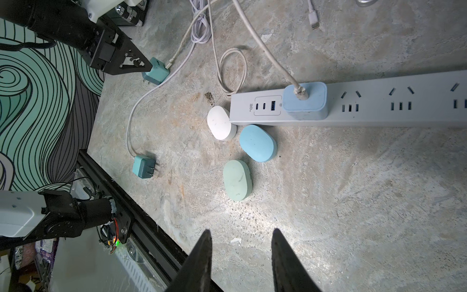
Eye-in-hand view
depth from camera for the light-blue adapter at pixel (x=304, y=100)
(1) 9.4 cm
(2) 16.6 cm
(2)
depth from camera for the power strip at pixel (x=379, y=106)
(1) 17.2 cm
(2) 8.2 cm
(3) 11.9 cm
(1)
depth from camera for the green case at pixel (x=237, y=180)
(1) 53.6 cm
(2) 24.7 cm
(2)
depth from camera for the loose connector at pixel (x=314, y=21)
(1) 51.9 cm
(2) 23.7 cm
(2)
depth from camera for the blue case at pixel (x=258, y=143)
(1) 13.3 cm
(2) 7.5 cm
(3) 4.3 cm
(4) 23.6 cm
(4)
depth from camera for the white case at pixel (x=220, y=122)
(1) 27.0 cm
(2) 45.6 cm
(1)
